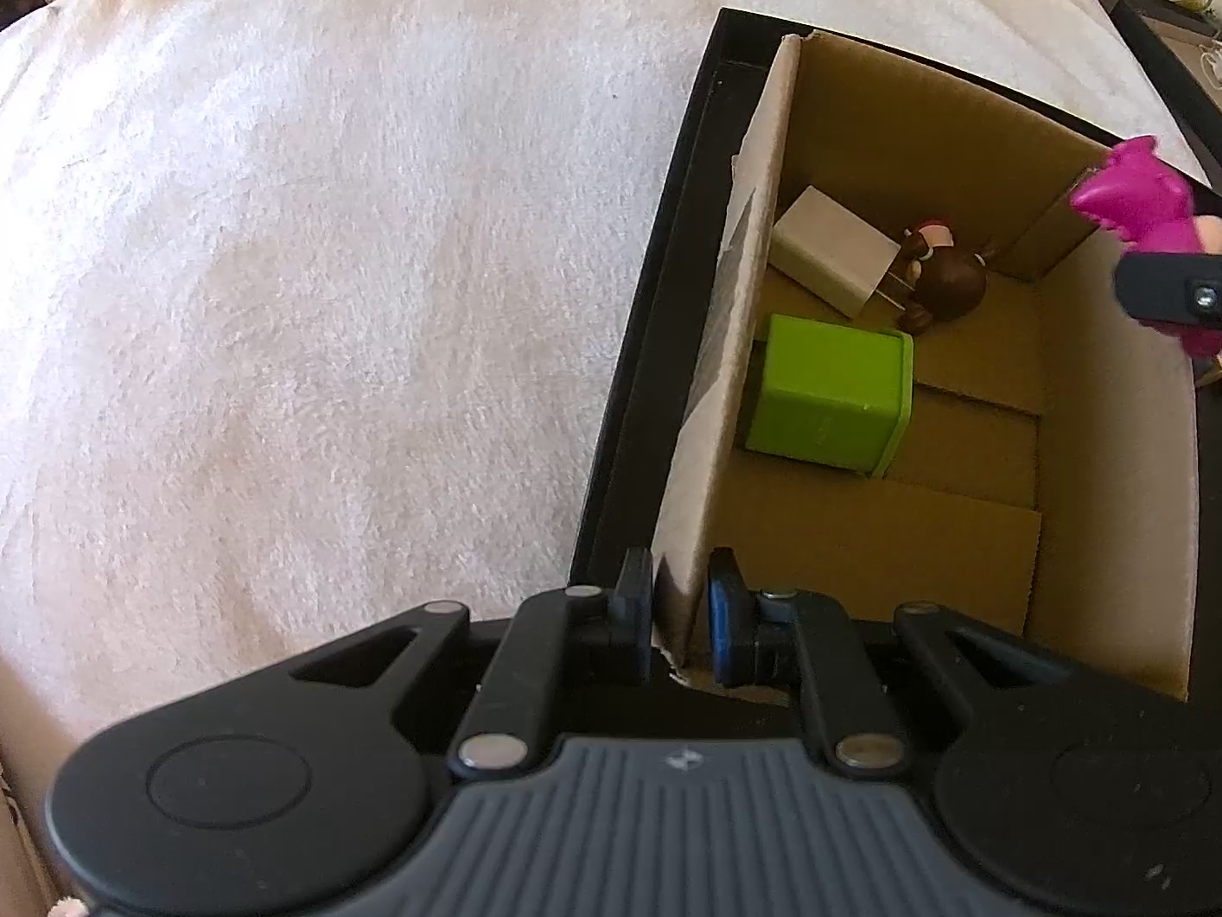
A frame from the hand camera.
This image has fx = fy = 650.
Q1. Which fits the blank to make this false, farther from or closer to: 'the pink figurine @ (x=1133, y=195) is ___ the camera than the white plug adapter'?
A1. Farther from

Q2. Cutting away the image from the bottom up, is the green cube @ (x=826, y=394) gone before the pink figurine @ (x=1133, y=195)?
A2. Yes

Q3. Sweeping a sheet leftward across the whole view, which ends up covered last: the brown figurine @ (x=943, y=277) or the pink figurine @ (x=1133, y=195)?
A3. The brown figurine

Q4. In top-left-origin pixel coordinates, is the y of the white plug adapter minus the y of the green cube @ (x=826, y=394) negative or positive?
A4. Negative

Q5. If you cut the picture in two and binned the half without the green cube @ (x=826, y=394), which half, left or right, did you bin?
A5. Left

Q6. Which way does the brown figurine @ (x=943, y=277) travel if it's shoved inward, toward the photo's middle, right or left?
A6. Left

